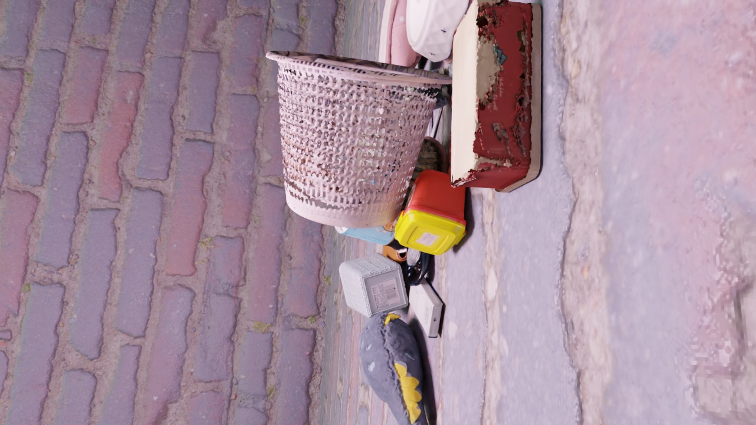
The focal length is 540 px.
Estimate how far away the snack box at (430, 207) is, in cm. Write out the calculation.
Opposite edges: (430, 169), (430, 254)
Real span parallel to the image plane ≈ 10.5 cm
Apparent span = 254 - 169 = 85 px
Depth = focal length · real span / apparent span = 540 · 10.5 / 85 = 66.7 cm
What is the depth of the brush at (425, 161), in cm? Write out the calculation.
Opposite edges: (426, 136), (403, 210)
Real span parallel to the image plane ≈ 10.9 cm
Apparent span = √((426 - 403)² + (210 - 136)²) = 77 px
Depth = focal length · real span / apparent span = 540 · 10.9 / 77 = 76.4 cm
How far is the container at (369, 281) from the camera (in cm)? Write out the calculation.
Opposite edges: (343, 292), (403, 277)
Real span parallel to the image plane ≈ 10.9 cm
Apparent span = √((403 - 343)² + (292 - 277)²) = 62 px
Depth = focal length · real span / apparent span = 540 · 10.9 / 62 = 94.9 cm
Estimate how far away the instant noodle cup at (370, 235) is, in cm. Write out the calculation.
Opposite edges: (335, 226), (406, 252)
Real span parallel to the image plane ≈ 12.5 cm
Apparent span = √((406 - 335)² + (252 - 226)²) = 76 px
Depth = focal length · real span / apparent span = 540 · 12.5 / 76 = 88.8 cm
